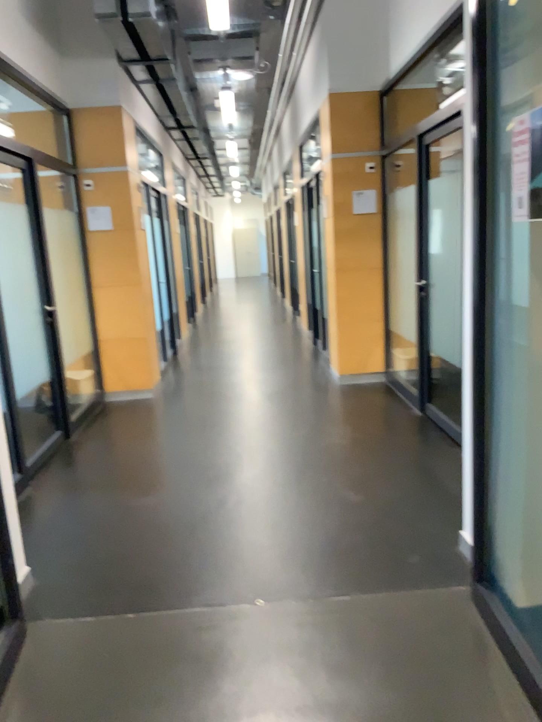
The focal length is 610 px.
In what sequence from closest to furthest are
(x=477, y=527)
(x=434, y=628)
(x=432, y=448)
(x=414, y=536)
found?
(x=434, y=628) < (x=477, y=527) < (x=414, y=536) < (x=432, y=448)

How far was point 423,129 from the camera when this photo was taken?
4.02 m

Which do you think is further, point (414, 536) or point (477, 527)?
point (414, 536)

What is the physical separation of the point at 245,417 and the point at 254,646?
2851 millimetres

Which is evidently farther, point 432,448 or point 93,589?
point 432,448

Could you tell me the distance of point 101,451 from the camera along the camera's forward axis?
4309 mm

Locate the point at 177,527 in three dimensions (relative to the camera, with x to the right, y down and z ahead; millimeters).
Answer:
(-476, 851, 3062)

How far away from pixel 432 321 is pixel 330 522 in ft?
6.36

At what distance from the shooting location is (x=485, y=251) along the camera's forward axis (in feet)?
6.97

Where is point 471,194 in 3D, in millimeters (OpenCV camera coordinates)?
(720, -594, 2193)

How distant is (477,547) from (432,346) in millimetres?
2208

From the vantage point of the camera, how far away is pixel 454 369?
3951mm

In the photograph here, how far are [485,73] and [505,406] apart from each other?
3.67 ft

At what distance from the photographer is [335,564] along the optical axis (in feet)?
8.66

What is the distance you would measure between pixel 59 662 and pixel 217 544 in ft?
2.99

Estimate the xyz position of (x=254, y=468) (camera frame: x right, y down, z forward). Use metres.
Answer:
(-0.11, 0.69, 3.82)

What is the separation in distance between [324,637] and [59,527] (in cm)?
162

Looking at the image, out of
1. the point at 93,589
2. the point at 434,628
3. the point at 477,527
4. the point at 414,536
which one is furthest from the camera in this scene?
the point at 414,536

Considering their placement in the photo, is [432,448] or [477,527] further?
[432,448]

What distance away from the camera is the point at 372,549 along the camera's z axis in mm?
2738

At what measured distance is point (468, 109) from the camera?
2.18m

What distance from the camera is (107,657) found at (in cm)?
213

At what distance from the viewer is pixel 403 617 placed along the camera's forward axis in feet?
7.39
